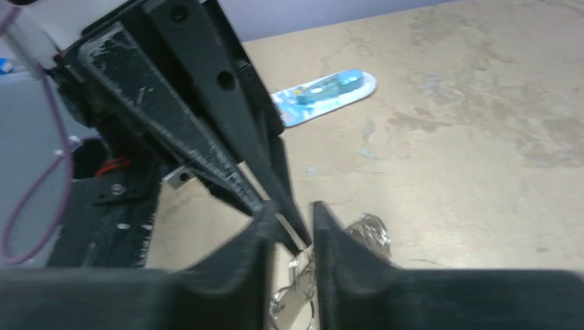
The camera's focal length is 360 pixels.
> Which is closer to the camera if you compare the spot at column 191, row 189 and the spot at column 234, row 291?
spot at column 234, row 291
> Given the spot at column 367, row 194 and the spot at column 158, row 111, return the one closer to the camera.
spot at column 158, row 111
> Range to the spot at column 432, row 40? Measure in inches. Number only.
21.6
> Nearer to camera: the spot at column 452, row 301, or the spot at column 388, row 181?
spot at column 452, row 301
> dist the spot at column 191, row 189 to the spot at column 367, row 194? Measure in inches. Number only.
8.0
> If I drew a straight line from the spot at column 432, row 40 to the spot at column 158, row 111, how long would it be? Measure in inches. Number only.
19.9
